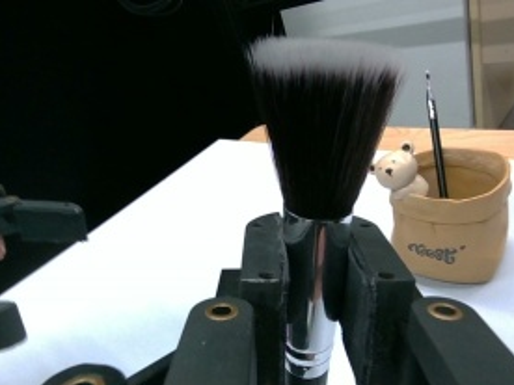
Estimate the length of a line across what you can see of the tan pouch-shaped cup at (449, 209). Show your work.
Actual span ≈ 9.6 cm
Edges: (444, 279), (455, 149)
Span in pixels = sqrt((455 - 444)^2 + (279 - 149)^2) = 130 px
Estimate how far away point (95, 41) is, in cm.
126.5
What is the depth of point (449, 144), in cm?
48.1
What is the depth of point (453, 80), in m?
1.408
